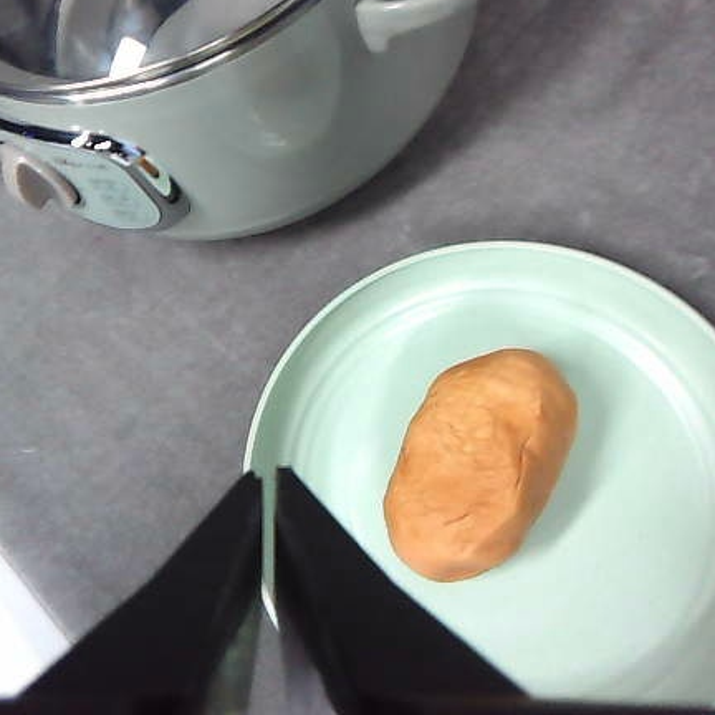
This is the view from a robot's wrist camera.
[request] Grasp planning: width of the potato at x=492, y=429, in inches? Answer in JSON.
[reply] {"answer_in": 2.1}
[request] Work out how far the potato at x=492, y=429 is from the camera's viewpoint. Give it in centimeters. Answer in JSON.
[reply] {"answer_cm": 26.2}
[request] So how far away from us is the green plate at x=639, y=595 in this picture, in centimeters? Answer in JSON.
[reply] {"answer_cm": 27.7}
